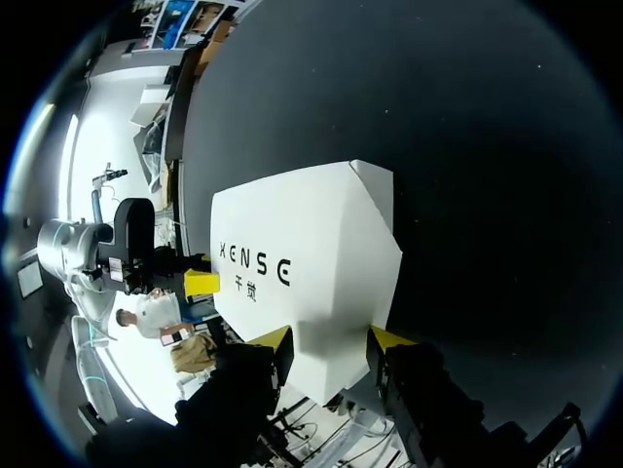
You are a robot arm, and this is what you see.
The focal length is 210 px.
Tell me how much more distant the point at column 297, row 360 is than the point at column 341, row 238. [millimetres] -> Approximately 29 mm
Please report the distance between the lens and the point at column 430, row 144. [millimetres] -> Approximately 95 mm
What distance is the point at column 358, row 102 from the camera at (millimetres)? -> Approximately 118 mm
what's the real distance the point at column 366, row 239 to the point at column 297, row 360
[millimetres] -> Approximately 94 mm
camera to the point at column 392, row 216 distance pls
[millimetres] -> Approximately 115 mm
